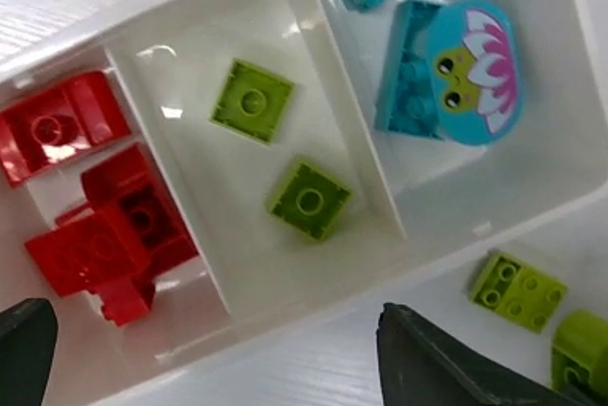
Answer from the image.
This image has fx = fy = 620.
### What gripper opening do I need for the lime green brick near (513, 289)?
The lime green brick near (513, 289): about 30 millimeters.

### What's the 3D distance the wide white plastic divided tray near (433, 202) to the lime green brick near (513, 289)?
About 76 millimeters apart.

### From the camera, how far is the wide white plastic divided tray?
311 millimeters, roughly.

